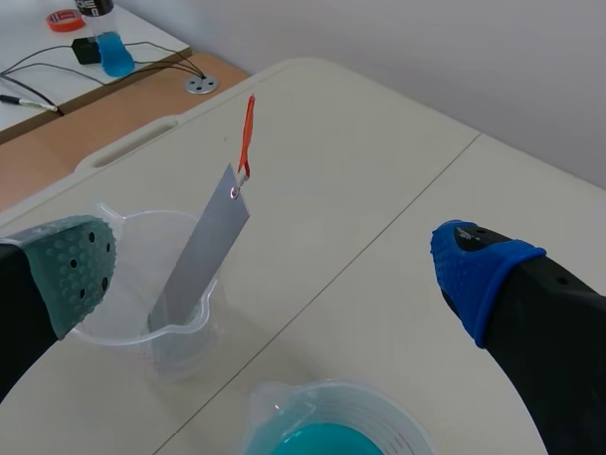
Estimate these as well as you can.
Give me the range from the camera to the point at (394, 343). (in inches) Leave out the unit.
11.2
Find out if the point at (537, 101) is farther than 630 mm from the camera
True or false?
False.
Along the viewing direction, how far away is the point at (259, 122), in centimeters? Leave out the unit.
44.2
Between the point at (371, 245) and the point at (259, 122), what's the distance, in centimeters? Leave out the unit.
20.1
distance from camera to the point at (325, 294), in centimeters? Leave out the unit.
31.1
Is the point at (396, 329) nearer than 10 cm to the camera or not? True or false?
False.
